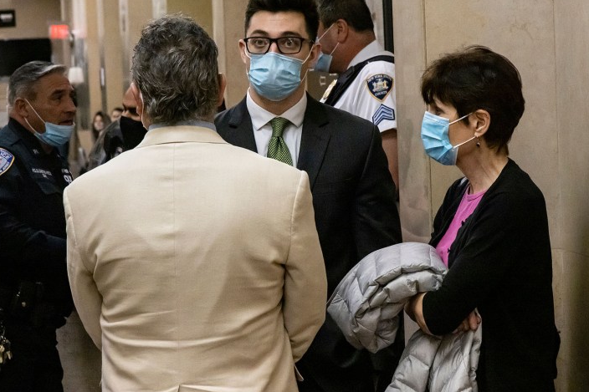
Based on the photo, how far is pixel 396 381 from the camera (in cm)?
257

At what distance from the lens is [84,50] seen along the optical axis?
77.9 feet

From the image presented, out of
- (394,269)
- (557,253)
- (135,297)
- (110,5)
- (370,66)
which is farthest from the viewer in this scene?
(110,5)

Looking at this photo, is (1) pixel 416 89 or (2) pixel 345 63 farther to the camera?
(2) pixel 345 63

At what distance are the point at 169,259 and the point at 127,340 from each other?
205mm

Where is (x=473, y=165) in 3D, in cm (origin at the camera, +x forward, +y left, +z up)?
(260, -47, 8)

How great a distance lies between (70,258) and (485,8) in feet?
5.85

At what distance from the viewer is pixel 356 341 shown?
8.52 ft

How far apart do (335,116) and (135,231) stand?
3.47 feet

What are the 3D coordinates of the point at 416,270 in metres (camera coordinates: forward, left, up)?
(2.51, -0.31, -0.19)

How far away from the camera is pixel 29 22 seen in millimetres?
31998

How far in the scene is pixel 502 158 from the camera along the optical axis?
8.50 ft

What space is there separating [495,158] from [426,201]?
780mm

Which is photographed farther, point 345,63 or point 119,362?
point 345,63

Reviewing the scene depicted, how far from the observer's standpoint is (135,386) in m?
2.02

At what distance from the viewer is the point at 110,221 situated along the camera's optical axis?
199 centimetres

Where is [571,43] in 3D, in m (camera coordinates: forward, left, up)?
(3.12, -0.87, 0.48)

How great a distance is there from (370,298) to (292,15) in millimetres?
904

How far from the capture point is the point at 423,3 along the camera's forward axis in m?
3.29

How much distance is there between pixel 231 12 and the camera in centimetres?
793

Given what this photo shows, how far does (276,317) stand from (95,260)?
396 mm

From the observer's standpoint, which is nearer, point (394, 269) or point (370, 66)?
point (394, 269)

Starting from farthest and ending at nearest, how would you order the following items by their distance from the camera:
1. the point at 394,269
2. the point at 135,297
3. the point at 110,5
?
1. the point at 110,5
2. the point at 394,269
3. the point at 135,297
